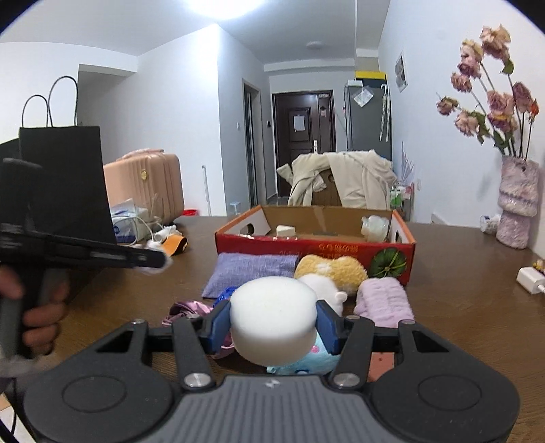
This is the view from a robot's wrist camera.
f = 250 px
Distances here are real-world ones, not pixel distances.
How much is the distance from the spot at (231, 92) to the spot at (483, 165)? Close to 309 cm.
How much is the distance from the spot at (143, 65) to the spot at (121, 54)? Close to 42 cm.
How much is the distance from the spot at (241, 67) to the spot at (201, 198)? Close to 209 cm.
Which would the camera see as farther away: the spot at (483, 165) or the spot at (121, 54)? The spot at (121, 54) is further.
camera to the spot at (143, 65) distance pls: Estimated at 257 cm.
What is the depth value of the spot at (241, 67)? Estimated at 305 cm.
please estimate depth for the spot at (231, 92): About 287 cm from the camera.
